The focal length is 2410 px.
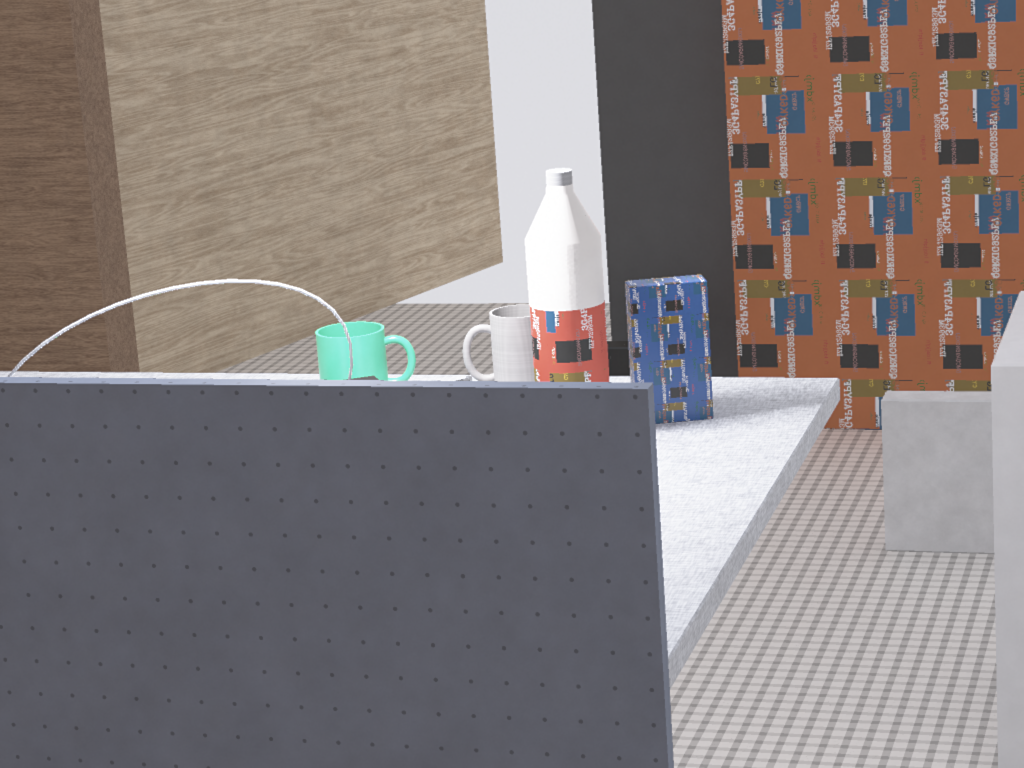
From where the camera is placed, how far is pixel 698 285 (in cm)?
281.7

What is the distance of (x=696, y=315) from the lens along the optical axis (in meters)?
2.825

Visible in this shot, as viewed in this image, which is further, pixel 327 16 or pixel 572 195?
pixel 327 16

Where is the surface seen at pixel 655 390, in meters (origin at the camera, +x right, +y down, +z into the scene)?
(0.169, 0.008, 2.843)

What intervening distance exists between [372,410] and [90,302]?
13.827ft

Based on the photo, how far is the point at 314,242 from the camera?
7.477 m

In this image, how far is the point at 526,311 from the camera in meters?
3.029

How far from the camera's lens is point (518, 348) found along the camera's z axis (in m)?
2.970

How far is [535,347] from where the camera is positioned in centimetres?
281.1

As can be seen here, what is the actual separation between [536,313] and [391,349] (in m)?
4.476

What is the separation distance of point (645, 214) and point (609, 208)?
3.80 inches

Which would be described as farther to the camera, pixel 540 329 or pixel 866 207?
pixel 866 207

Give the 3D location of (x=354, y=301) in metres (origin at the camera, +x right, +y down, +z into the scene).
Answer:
(-0.502, -0.263, 7.678)

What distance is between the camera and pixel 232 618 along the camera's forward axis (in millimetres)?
2158

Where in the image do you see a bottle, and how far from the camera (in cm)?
[566,288], 276.7 cm

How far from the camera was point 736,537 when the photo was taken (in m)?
2.427

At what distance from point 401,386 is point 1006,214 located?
4012 mm

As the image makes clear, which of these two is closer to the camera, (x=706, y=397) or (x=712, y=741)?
(x=706, y=397)
